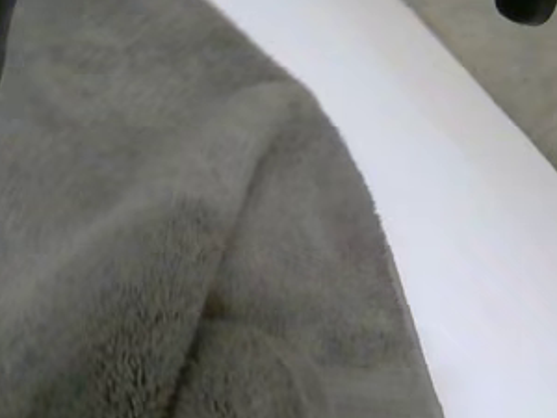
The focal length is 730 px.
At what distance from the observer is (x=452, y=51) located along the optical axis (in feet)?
2.531

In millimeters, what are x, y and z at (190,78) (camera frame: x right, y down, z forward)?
(-46, -68, 384)

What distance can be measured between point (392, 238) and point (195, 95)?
0.446 feet

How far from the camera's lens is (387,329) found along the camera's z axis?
334 mm

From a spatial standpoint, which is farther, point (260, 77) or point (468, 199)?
point (468, 199)

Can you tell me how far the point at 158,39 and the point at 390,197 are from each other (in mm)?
167

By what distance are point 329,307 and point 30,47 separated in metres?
0.179

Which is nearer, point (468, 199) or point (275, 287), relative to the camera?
point (275, 287)

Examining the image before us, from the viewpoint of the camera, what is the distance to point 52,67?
33.5 cm

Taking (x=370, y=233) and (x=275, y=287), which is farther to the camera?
(x=370, y=233)

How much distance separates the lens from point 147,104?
0.352 m

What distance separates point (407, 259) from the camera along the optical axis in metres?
0.409

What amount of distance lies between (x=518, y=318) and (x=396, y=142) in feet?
0.505

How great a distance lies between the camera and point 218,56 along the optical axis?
1.331 ft

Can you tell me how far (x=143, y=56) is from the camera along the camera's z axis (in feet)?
1.238

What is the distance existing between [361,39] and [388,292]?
13.41 inches

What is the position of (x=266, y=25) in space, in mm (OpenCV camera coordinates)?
(-8, -134, 534)

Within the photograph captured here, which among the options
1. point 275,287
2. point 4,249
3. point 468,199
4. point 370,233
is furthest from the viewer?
point 468,199

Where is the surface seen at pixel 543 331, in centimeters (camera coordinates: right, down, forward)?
(16.1, 7.5, 43.8)

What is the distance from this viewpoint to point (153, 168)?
1.022 ft

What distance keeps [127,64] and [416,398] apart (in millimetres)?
211

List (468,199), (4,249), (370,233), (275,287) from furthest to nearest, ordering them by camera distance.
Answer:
(468,199) > (370,233) > (275,287) > (4,249)

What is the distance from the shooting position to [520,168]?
639 mm
